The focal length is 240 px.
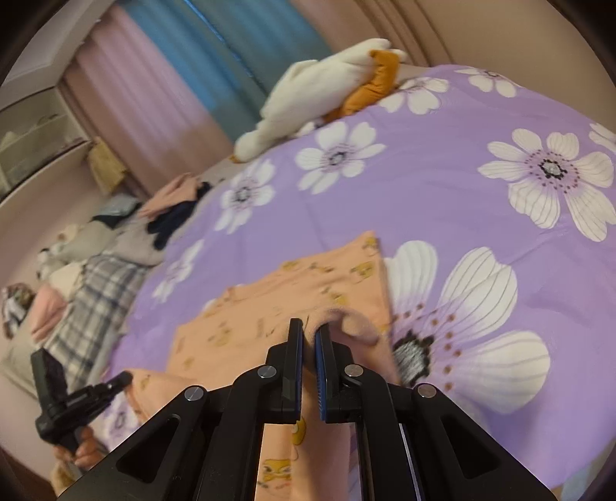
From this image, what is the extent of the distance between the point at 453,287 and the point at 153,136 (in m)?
1.812

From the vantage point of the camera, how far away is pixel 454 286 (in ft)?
0.607

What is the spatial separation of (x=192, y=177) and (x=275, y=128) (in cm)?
42.2

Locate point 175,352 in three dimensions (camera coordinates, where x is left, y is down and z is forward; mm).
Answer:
(219, 145, 332)

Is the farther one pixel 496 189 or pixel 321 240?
pixel 321 240

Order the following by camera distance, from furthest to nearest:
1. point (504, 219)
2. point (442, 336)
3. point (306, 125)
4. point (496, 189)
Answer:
point (306, 125) → point (496, 189) → point (504, 219) → point (442, 336)

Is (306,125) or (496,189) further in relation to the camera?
(306,125)

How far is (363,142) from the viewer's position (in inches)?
20.24

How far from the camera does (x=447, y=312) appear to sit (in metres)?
0.172

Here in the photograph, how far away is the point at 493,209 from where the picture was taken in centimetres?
20.3

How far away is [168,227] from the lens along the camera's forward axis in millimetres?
823

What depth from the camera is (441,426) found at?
49mm

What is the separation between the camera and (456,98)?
39.3 cm

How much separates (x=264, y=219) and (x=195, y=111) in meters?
1.234

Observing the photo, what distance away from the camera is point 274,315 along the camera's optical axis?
28.5 centimetres

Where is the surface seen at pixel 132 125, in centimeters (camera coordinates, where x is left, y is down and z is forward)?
(121.7, -97.2, 110.4)

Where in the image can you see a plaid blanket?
(96, 301)

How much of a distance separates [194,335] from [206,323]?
0.099 feet
